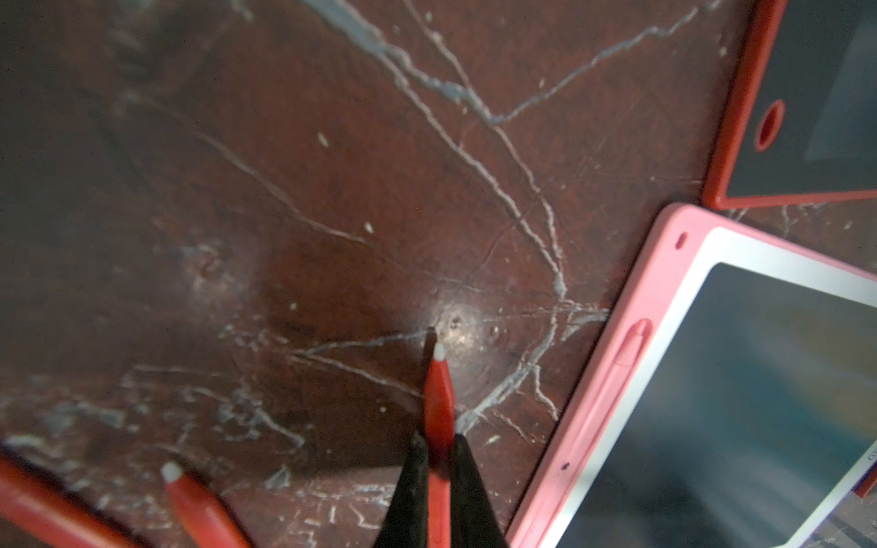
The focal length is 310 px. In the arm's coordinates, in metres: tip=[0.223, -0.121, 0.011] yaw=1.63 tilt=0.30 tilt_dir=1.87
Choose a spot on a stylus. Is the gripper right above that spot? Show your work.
Stylus: at (438, 392)
Spot straight below the gripper: (438, 446)
Error right in the picture ≈ -0.001 m
Error up in the picture ≈ 0.022 m
Picture right, in the arm's axes = (cos(yaw), sin(yaw)) = (cos(1.63), sin(1.63)) = (-0.059, 0.998)
Picture up, in the arm's axes = (-sin(yaw), cos(yaw)) = (-0.998, -0.059)
Move = error right * picture right + error up * picture up = -0.001 * (-0.059, 0.998) + 0.022 * (-0.998, -0.059) = (-0.022, -0.002) m
New position = tip + move = (0.223, -0.121) + (-0.022, -0.002) = (0.201, -0.123) m
Distance to move = sqrt((-0.022)^2 + (-0.002)^2) = 0.022 m
Lined up (within 0.02 m)? 0.022 >= 0.02, so no
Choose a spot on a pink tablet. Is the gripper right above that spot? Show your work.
Pink tablet: at (654, 294)
Spot straight below the gripper: (438, 446)
Error right in the picture ≈ 0.066 m
Error up in the picture ≈ 0.042 m
Picture right, in the arm's axes = (cos(yaw), sin(yaw)) = (cos(1.63), sin(1.63)) = (-0.059, 0.998)
Picture up, in the arm's axes = (-sin(yaw), cos(yaw)) = (-0.998, -0.059)
Move = error right * picture right + error up * picture up = 0.066 * (-0.059, 0.998) + 0.042 * (-0.998, -0.059) = (-0.046, 0.063) m
New position = tip + move = (0.223, -0.121) + (-0.046, 0.063) = (0.177, -0.058) m
Distance to move = sqrt((-0.046)^2 + 0.063^2) = 0.078 m
Lined up (within 0.02 m)? 0.078 >= 0.02, so no
